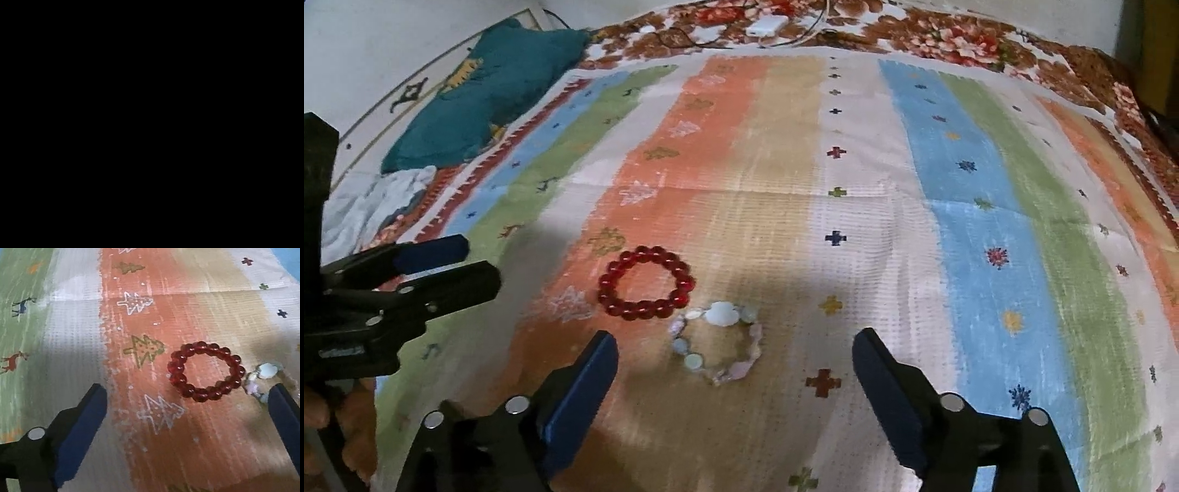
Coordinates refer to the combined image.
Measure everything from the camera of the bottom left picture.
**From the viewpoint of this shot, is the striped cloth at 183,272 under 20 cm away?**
No.

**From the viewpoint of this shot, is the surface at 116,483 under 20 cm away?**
Yes.

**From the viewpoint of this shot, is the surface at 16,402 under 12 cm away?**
No.

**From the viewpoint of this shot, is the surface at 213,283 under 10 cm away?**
No.

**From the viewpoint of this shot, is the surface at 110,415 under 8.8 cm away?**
No.

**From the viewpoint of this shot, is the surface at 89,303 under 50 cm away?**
Yes.

